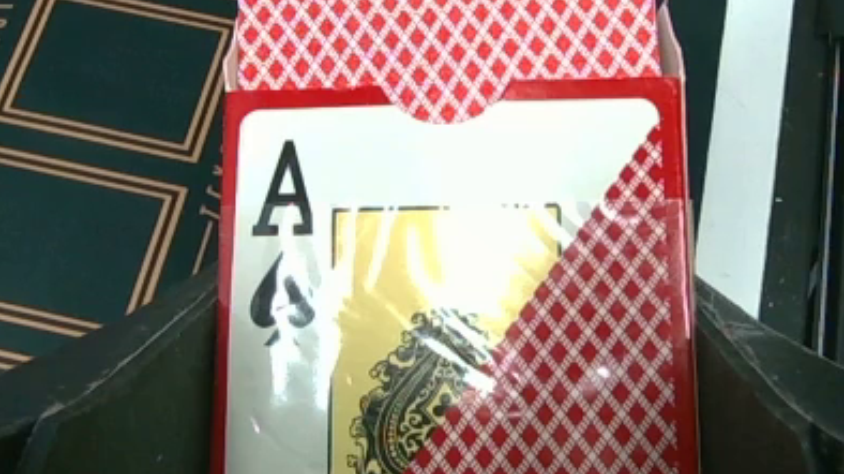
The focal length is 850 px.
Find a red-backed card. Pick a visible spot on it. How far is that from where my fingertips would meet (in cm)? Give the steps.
Where the fingertips would meet: pixel (459, 274), depth ≈ 14.9 cm
Red-backed card: pixel (457, 451), depth ≈ 10.6 cm
Ahead = object depth - fingertip depth = 10.6 - 14.9 = -4.3 cm
Right of the fingertips ≈ 0.1 cm
Down from the fingertips ≈ 1.7 cm
Total distance = sqrt(ahead^2 + right^2 + down^2) = sqrt((-4.3)^2 + 0.1^2 + 1.7^2) = 4.6 cm
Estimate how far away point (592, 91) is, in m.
0.118
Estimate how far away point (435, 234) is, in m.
0.114
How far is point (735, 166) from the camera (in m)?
0.426
